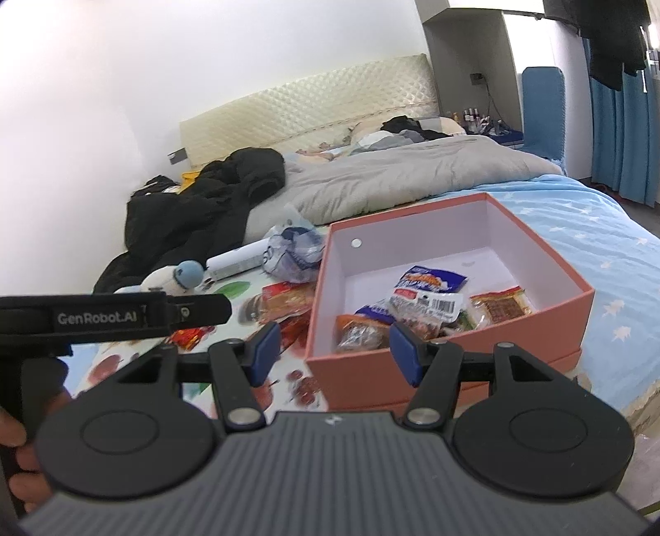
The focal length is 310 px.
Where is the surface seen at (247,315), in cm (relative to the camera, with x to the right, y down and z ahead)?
(-17.4, 11.9, 58.6)

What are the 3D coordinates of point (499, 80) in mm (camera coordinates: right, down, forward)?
(1092, -1159, 1563)

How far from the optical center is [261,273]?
71.7 centimetres

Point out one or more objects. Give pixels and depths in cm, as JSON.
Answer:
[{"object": "salmon-pink box", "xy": [532, 243], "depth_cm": 35.9}]

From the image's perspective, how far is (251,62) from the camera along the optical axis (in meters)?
1.782

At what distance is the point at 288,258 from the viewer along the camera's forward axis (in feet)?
1.977

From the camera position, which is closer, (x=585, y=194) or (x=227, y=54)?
(x=585, y=194)

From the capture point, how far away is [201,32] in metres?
1.635

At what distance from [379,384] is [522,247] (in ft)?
0.985

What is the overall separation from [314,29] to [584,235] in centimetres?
204.0

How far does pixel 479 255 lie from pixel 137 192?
224.3 centimetres

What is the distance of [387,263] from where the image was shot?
59.9 centimetres

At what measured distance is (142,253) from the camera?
0.809m

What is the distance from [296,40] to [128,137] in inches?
58.40

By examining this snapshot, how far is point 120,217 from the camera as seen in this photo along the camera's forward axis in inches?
68.35

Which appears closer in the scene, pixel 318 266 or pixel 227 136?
pixel 318 266

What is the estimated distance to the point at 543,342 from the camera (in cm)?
24.6

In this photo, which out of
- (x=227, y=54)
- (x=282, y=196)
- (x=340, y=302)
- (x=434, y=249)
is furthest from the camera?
(x=227, y=54)
